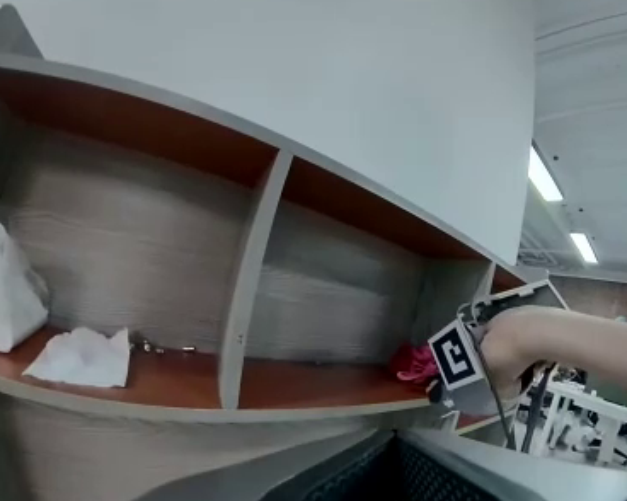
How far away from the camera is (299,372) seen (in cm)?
29.9

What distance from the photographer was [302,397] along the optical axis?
0.230 meters

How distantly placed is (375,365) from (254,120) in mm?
390

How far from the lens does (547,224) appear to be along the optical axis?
9.811ft

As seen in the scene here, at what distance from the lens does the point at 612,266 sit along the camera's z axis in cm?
279.3

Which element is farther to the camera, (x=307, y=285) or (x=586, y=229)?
(x=586, y=229)

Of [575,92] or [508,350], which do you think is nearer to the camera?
[508,350]

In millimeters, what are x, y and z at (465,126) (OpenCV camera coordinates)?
(305, -286, 478)

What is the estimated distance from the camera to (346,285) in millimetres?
374

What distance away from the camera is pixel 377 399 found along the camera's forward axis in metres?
0.246

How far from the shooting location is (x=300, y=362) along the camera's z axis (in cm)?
33.9

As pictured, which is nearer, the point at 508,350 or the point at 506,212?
the point at 508,350

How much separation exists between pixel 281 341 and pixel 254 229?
190 millimetres

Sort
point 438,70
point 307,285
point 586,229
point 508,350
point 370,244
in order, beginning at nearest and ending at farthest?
1. point 508,350
2. point 307,285
3. point 370,244
4. point 438,70
5. point 586,229

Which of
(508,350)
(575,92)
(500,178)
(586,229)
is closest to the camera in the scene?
(508,350)

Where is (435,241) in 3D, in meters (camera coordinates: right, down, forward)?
(0.160, -0.017, 0.319)

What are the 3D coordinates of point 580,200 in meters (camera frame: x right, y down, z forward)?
(3.203, -0.846, 2.120)

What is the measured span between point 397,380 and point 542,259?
5.811 metres

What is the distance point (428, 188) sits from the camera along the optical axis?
1.413 ft

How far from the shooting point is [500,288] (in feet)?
1.538

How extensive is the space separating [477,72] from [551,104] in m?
1.814

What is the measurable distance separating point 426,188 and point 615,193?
132.24 inches

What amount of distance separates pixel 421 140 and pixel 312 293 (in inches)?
12.90
